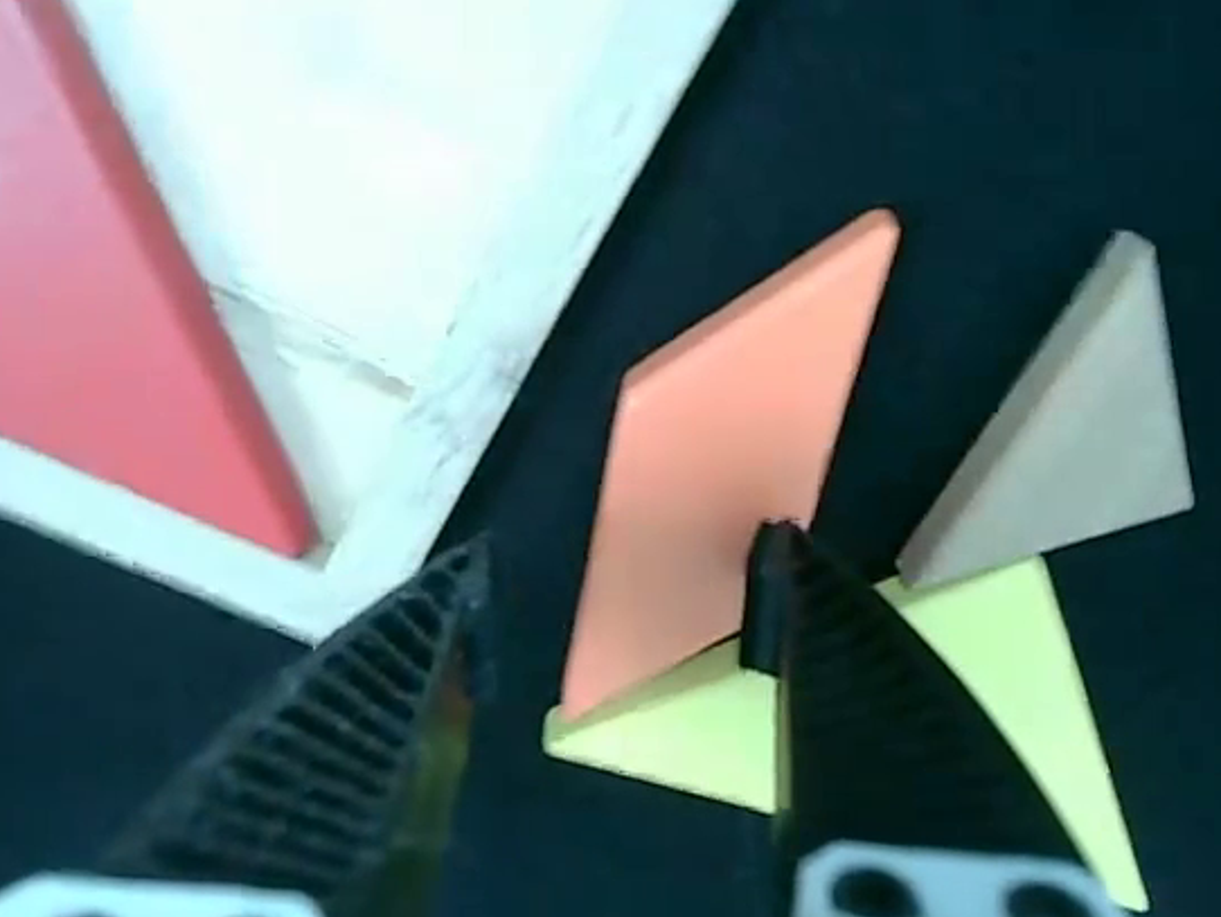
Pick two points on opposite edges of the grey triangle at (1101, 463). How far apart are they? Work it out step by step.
Real size ≈ 2.7 cm
Opposite edges: (1004, 399), (1177, 513)
Apparent size = √((1177 - 1004)² + (513 - 399)²) = 207 px
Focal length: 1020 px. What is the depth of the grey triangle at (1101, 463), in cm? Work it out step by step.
Distance from the camera = focal length · real size / apparent size = 1020 · 2.7 / 207 = 13.3 cm
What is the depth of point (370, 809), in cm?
8.8
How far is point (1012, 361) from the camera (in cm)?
13.0
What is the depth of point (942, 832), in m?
0.08
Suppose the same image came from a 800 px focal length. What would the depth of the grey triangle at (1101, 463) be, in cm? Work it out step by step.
Distance from the camera = focal length · real size / apparent size = 800 · 2.7 / 207 = 10.4 cm
